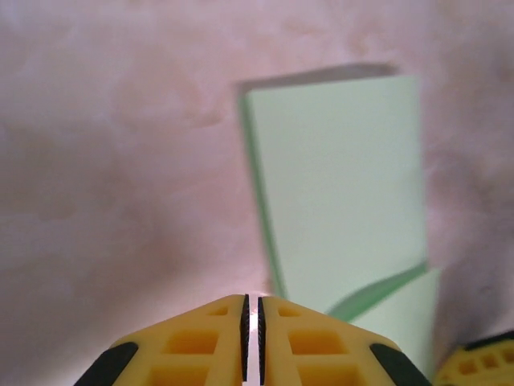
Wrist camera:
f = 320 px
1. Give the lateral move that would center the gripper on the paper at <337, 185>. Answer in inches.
1.5 inches right
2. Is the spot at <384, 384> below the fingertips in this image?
yes
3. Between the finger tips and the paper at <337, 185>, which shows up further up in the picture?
the paper at <337, 185>
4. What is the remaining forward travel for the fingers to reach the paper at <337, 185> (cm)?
6.3 centimeters
